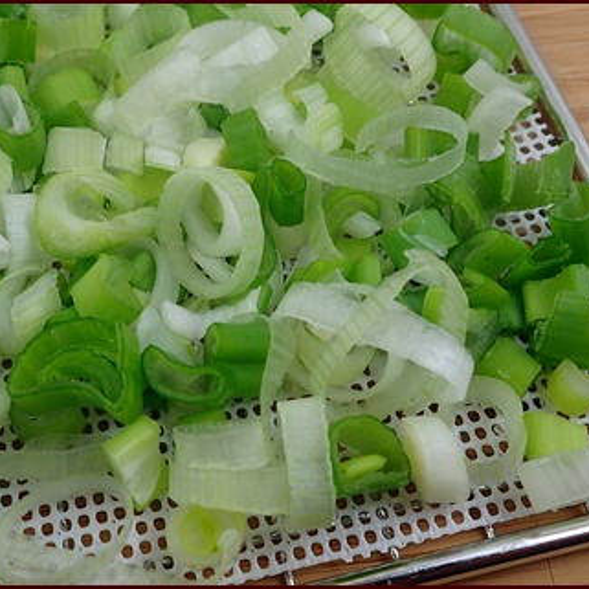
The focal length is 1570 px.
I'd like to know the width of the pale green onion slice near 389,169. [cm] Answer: 1.3 centimetres.
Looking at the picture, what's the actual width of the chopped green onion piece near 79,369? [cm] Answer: 1.3 centimetres.
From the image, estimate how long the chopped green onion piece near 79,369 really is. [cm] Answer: 1.9 centimetres.
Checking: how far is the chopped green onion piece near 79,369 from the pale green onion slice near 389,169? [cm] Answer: 6.1 centimetres.
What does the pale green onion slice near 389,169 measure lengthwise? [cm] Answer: 2.8 centimetres.
